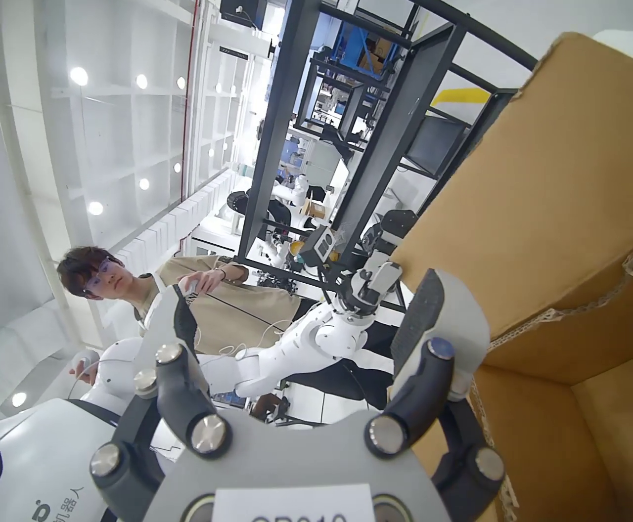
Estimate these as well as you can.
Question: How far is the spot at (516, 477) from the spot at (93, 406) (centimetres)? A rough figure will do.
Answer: From the spot at (516, 477) to the spot at (93, 406) it is 53 centimeters.

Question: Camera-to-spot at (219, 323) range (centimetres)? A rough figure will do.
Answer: From where the picture was taken, the spot at (219, 323) is about 83 centimeters away.

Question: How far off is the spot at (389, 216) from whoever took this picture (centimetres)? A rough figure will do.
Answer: In camera coordinates, the spot at (389, 216) has a depth of 34 centimeters.

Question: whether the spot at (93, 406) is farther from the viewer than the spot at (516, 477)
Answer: yes

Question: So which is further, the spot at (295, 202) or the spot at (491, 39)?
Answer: Of the spot at (295, 202) and the spot at (491, 39), the one sitting further away is the spot at (295, 202).

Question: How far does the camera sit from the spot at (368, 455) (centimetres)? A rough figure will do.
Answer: The spot at (368, 455) is at a depth of 5 centimeters.

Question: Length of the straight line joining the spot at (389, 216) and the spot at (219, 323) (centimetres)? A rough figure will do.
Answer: The spot at (389, 216) and the spot at (219, 323) are 71 centimeters apart.

